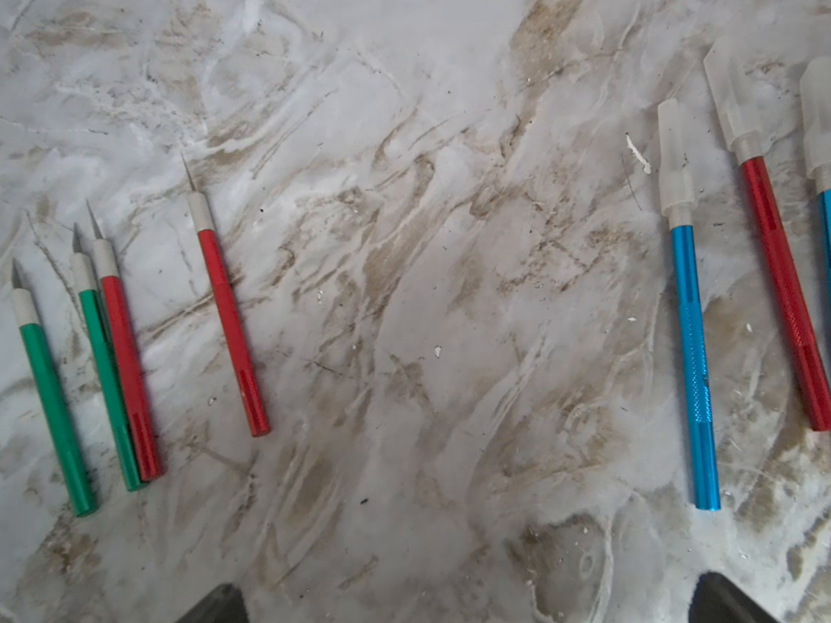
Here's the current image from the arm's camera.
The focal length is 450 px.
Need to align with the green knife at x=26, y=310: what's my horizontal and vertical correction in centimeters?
21.2 cm left; 0.7 cm up.
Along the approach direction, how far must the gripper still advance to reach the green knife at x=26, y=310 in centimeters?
14.0 cm.
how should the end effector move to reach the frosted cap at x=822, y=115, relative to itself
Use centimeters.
13.4 cm right; 8.7 cm up; 12.2 cm forward.
